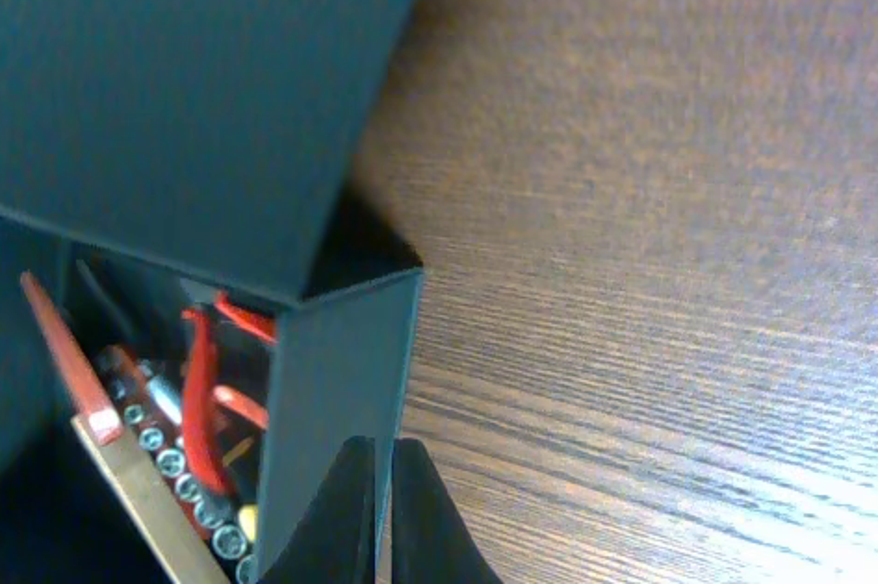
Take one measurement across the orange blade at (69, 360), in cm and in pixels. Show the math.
Physical size ~ 7.5 cm
Opposite edges: (22, 275), (113, 439)
Size in pixels = sqrt((113 - 22)**2 + (439 - 275)**2) = 188 px
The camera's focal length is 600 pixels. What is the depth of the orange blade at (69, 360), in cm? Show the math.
Depth = focal length * physical size / size in pixels = 600 * 7.5 / 188 = 23.9 cm
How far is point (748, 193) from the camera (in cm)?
17.0
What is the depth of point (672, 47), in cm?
17.4
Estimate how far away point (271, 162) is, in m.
0.16
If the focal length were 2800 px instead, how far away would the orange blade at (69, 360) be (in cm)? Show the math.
Depth = focal length * physical size / size in pixels = 2800 * 7.5 / 188 = 111.7 cm
